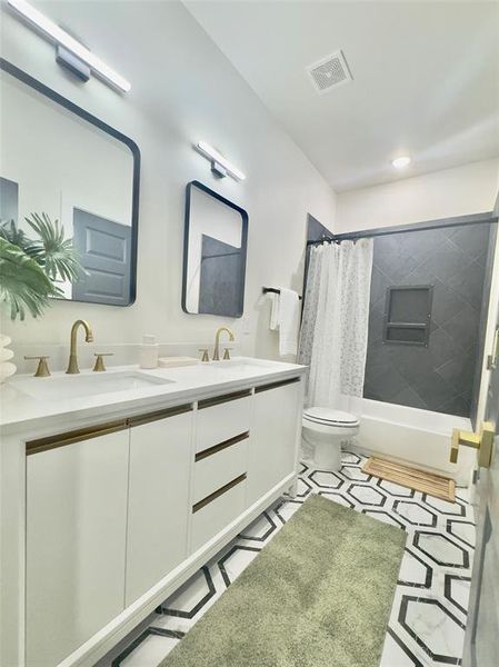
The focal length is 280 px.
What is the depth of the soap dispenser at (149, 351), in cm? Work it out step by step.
Endpoints: (148, 334), (148, 369)
Real size: about 15.8 cm
Size in pixels = 369 - 334 = 35 px
Distance = focal length * real size / size in pixels = 280 * 15.8 / 35 = 126.4 cm
